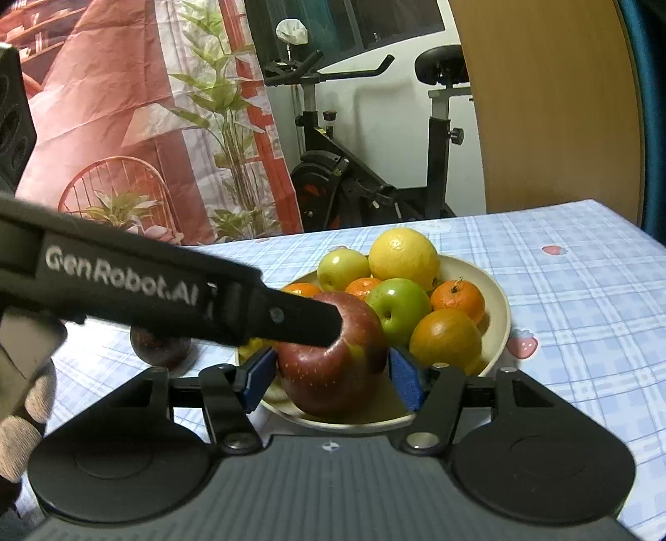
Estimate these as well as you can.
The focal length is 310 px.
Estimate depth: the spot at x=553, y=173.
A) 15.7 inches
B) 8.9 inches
A
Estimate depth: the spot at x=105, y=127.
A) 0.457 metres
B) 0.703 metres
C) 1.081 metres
B
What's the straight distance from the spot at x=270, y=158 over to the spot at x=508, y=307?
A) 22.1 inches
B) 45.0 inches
B
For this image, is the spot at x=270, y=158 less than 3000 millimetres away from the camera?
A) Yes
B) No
A
